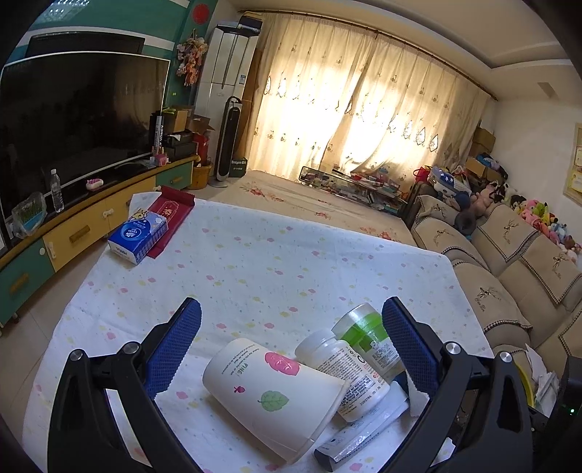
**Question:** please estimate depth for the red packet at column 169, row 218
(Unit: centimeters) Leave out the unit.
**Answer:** 29

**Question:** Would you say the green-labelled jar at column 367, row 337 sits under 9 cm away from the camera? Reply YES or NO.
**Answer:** NO.

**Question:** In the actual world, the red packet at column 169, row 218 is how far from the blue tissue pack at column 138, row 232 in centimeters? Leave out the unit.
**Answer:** 7

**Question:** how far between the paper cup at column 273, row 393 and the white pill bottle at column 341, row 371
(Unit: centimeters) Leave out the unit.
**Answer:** 6

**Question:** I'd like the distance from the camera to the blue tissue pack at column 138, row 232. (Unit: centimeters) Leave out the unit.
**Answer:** 23

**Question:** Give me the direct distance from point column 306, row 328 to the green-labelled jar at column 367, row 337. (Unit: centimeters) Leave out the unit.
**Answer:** 7

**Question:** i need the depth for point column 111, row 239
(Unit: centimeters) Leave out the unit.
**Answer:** 22

